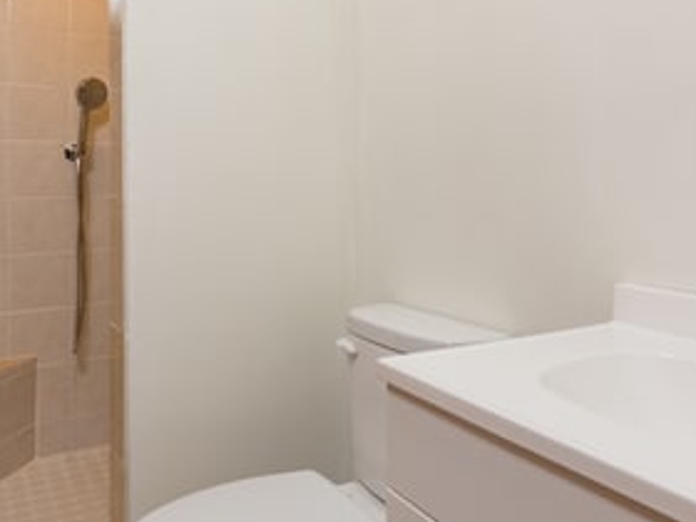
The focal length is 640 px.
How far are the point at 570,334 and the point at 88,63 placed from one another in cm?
195

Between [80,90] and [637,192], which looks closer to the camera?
[637,192]

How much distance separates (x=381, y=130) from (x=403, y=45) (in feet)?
0.68

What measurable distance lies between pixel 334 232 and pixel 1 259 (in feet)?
4.10

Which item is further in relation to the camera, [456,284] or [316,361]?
[316,361]

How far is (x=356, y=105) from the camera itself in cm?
161

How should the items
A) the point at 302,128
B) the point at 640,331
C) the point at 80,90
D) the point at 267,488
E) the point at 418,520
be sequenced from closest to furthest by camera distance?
the point at 418,520 → the point at 640,331 → the point at 267,488 → the point at 302,128 → the point at 80,90

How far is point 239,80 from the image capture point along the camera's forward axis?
1480 millimetres

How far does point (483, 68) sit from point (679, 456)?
86cm

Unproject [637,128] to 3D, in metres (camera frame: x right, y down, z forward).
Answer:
(0.44, -0.21, 1.01)

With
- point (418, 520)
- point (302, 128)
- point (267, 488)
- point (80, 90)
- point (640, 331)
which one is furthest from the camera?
point (80, 90)

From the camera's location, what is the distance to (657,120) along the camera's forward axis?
0.99 metres

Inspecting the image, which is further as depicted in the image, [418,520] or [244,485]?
[244,485]

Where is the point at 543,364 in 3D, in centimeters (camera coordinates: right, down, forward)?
(23, 12, 84)

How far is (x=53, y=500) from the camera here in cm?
203

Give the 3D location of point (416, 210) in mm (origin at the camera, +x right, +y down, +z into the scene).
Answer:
(146, -123, 1459)

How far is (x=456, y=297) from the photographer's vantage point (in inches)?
54.1

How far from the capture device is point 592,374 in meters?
0.88

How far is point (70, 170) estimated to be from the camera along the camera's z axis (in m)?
2.24

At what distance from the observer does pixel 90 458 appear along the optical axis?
7.62ft

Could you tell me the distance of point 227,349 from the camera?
1.53 m

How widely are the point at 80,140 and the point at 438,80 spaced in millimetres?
1445

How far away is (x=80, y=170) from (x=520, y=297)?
166 centimetres
